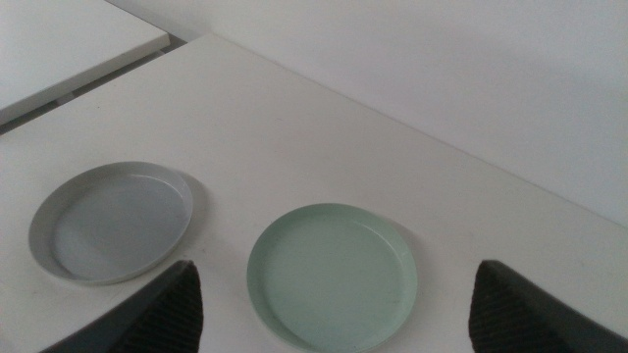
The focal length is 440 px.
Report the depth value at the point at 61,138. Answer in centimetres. 65 centimetres
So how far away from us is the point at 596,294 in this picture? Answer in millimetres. 509 millimetres
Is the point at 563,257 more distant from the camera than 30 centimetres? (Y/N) Y
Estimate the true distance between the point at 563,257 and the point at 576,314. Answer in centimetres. 52 centimetres
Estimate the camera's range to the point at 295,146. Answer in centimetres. 65 centimetres
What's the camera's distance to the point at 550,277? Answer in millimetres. 524 millimetres
